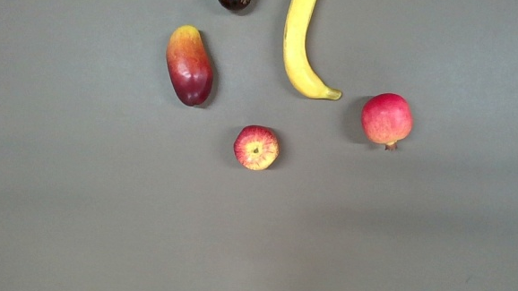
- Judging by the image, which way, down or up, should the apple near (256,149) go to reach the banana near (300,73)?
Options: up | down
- up
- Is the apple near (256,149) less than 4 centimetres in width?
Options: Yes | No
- No
